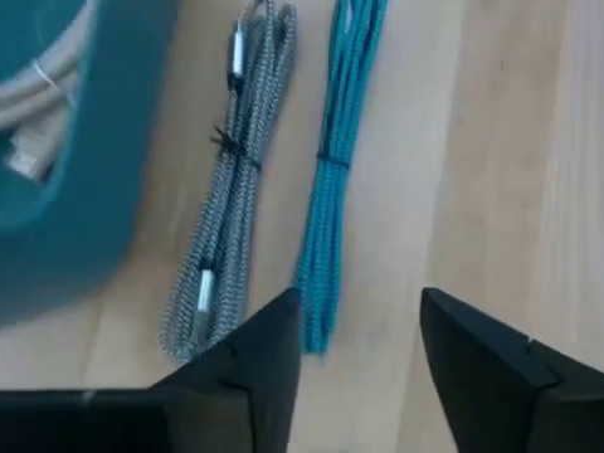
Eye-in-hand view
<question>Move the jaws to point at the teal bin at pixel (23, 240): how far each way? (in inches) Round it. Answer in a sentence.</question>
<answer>It needs 4 inches left and 1 inch up.</answer>
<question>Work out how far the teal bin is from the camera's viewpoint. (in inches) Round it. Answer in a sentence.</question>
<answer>It's about 4 inches away.</answer>
